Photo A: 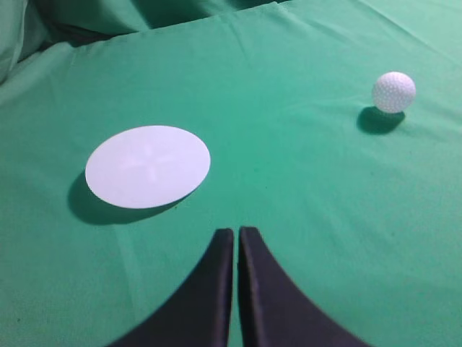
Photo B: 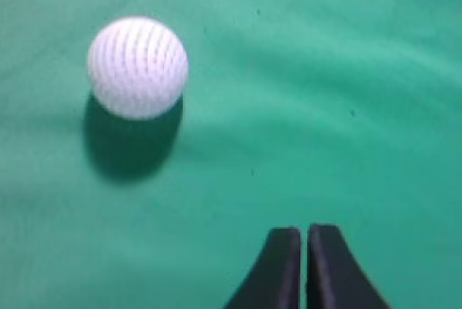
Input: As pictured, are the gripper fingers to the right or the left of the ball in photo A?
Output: Left
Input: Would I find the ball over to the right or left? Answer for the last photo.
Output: Left
